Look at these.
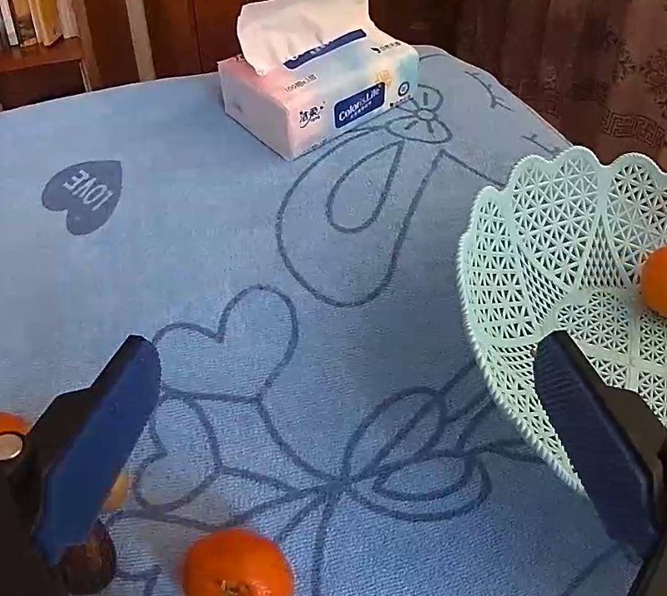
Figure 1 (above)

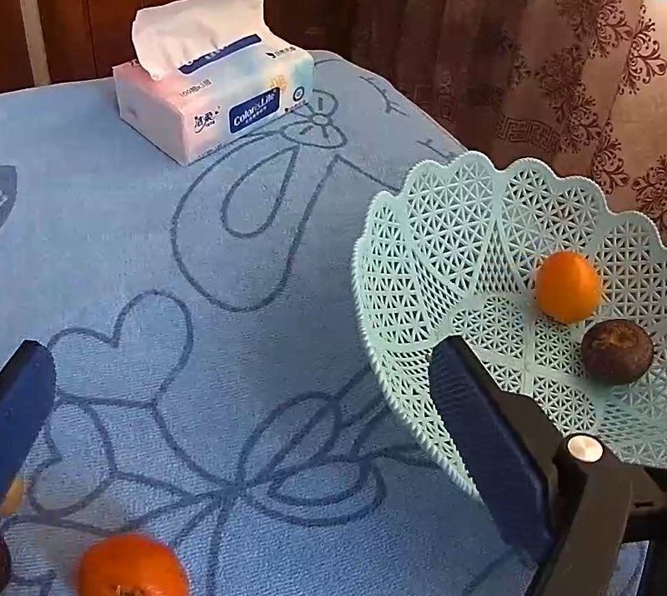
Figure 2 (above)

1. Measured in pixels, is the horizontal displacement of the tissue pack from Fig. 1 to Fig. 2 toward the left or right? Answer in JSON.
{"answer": "left"}
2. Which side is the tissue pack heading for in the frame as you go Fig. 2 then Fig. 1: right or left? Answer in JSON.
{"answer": "right"}
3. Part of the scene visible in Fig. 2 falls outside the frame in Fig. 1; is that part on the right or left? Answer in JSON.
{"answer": "right"}
